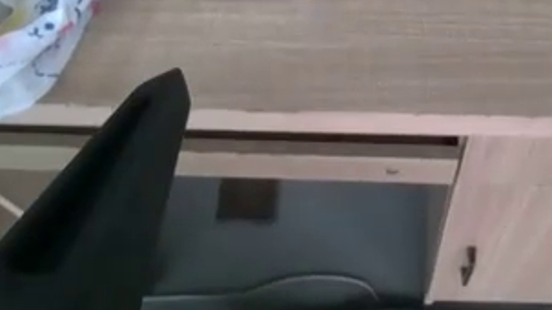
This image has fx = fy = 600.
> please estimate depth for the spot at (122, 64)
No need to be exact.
about 18 in
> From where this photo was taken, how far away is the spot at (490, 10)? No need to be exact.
about 17 in
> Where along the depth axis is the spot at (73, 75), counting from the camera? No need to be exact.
about 18 in
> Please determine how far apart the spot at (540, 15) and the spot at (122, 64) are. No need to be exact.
about 12 in
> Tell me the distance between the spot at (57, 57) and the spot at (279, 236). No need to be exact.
about 29 in
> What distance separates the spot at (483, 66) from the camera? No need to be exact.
about 16 in
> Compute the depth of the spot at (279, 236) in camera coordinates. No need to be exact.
about 45 in
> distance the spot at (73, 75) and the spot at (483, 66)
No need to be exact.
about 12 in
